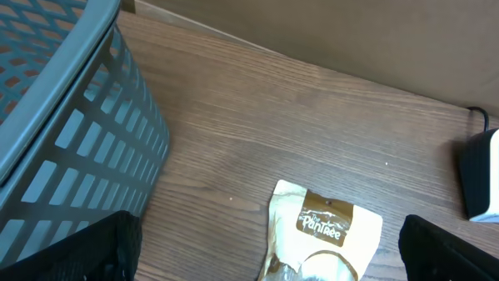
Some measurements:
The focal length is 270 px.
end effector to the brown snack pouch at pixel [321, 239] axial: 18.4 cm
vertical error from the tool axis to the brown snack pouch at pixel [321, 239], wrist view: down by 21.0 cm
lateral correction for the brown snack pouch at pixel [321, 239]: right
